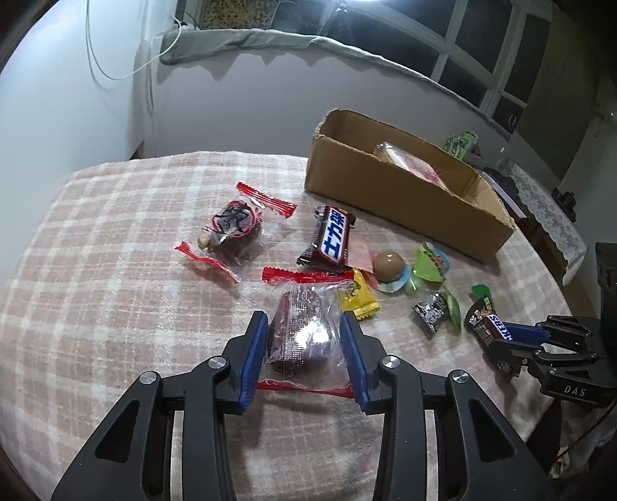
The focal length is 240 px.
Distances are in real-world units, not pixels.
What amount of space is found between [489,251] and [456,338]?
136 mm

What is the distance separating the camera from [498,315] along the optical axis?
18.9 cm

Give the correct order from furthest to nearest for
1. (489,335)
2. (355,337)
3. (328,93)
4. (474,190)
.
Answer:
(328,93)
(474,190)
(489,335)
(355,337)

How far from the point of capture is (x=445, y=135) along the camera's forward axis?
2.486 ft

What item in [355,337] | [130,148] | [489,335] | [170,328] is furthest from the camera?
[130,148]

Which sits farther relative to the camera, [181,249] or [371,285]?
[371,285]

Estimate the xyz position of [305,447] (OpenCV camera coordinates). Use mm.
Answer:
(1, 104, 98)

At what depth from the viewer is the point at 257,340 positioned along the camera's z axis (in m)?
0.091

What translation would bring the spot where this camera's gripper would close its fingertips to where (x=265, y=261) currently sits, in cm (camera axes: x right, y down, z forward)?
(-2.9, -3.1, 4.9)

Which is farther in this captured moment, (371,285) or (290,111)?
(290,111)

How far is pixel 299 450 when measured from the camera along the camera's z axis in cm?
9.7

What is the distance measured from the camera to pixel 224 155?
0.868 feet

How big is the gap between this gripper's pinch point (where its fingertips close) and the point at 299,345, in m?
0.030

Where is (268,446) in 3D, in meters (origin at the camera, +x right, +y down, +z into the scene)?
(-0.019, 0.101, 0.095)

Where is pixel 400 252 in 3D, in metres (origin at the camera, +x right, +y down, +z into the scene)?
(0.094, -0.004, 0.220)

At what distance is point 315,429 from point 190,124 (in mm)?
734

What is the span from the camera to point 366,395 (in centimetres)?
6.6

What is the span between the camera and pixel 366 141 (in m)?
0.334

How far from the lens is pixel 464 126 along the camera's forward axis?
72.8cm

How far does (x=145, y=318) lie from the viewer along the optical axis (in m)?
0.125

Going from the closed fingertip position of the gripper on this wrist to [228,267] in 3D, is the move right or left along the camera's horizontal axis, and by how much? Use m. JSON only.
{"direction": "left", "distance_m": 0.053}

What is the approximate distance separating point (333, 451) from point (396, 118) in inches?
34.69

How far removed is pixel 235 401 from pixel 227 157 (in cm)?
27.2

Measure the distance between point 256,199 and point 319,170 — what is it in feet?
0.246

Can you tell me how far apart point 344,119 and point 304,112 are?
37.3 centimetres

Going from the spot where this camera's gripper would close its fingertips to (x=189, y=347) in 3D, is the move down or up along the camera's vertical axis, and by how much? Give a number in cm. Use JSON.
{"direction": "down", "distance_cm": 1.9}

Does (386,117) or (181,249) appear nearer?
(181,249)
